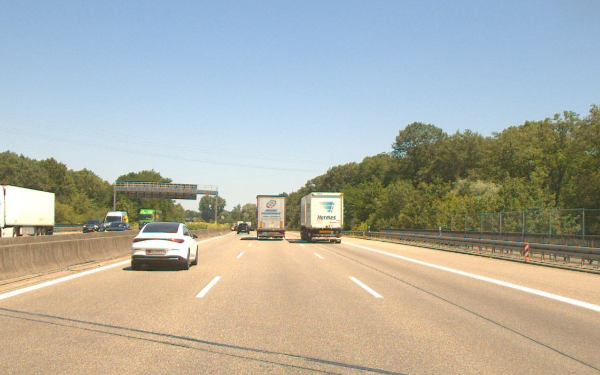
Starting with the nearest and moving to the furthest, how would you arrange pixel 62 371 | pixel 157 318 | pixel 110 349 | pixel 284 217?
pixel 62 371
pixel 110 349
pixel 157 318
pixel 284 217

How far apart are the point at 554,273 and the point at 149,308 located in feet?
53.0

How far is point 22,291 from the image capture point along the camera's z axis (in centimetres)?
1749

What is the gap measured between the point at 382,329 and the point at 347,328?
528mm

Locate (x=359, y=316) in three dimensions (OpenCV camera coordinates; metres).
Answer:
(1.02, 2.14, 13.12)

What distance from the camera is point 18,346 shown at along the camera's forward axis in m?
9.65

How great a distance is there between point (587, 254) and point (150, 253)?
589 inches

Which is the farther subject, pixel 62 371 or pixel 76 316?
pixel 76 316

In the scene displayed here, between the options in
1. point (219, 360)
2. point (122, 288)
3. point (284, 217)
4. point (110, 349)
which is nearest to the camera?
point (219, 360)

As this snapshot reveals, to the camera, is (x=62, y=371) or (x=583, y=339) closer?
(x=62, y=371)

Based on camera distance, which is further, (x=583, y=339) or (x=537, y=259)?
(x=537, y=259)

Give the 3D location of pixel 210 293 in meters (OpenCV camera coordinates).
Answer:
(-2.08, 2.34, 17.46)

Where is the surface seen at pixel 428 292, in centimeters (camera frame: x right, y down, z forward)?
(301, 237, 1780)

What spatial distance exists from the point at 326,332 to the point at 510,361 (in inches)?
121

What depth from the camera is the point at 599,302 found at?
15685 millimetres

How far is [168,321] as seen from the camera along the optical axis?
12332 millimetres

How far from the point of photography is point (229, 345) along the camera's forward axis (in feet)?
32.5

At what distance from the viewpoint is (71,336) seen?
1053cm

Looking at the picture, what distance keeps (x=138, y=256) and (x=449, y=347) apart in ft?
43.2

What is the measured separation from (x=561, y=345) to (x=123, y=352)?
566 centimetres

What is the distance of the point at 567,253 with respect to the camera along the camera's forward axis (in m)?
27.7

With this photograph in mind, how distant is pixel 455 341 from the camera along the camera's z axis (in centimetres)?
1022

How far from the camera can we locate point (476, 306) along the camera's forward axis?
48.7 ft
